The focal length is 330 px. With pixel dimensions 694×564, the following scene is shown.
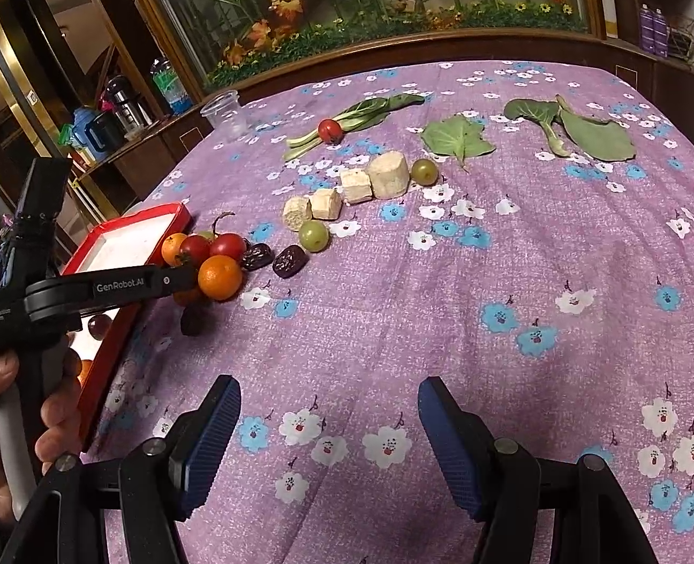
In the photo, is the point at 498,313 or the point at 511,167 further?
the point at 511,167

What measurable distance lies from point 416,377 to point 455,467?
94 millimetres

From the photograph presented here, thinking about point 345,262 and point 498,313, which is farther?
point 345,262

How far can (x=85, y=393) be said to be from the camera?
0.199 metres

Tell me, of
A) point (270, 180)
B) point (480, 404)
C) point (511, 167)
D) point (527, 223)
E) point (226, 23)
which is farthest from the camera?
point (226, 23)

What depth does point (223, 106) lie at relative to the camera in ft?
1.633

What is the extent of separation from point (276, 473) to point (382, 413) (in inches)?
2.61

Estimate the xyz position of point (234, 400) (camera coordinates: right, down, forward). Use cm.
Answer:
(-3.9, 4.2, 10.6)

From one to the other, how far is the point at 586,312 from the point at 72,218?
15.860 feet

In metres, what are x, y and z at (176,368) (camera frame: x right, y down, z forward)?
(-0.129, 0.065, 0.220)

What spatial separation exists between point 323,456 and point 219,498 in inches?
2.71

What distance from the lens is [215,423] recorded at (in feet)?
0.283

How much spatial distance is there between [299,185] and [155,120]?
1.647 m

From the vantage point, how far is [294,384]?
188mm

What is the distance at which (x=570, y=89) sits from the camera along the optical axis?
367 millimetres

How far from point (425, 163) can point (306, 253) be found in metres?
0.130

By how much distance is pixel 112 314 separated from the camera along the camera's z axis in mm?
292

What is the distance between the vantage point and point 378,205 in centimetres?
27.9

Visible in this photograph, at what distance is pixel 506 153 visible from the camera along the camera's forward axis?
0.284m

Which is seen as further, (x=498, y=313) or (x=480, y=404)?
(x=498, y=313)

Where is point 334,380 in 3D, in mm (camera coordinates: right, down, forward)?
(-7, 56, 183)

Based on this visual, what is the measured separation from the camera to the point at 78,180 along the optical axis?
1487 millimetres

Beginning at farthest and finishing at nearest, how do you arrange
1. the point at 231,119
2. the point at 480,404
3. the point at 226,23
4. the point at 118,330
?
the point at 226,23
the point at 231,119
the point at 118,330
the point at 480,404
